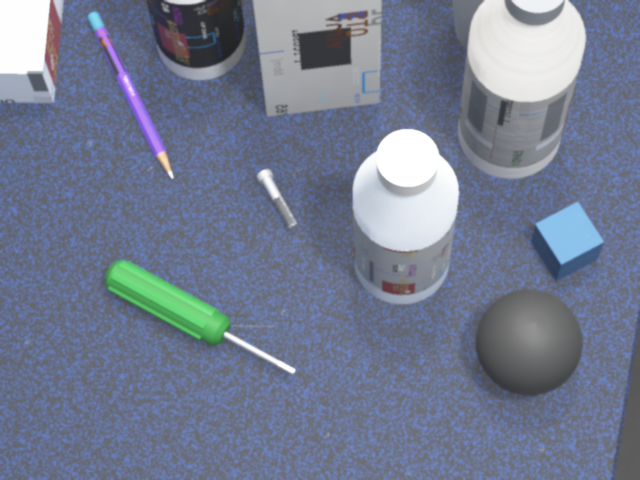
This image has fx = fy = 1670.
For this image, determine the depth of the ball at (529, 342). (in inches) Reply in plain English.
From where the picture was taken, the ball at (529, 342) is about 33.9 inches away.
Could you tell me the width of the ball at (529, 342) (inches)? Reply in plain English.
Measured across, the ball at (529, 342) comes to 2.2 inches.
What depth does the camera see the bolt at (276, 197) at (inches)? Reply in plain English.
Measured from the camera, the bolt at (276, 197) is 37.3 inches away.
Not the pixel distance, the real one: how far is the bottle at (404, 218) from the ball at (529, 342) (inches)? Reply in plain English.
The bottle at (404, 218) and the ball at (529, 342) sit about 3.8 inches from each other.
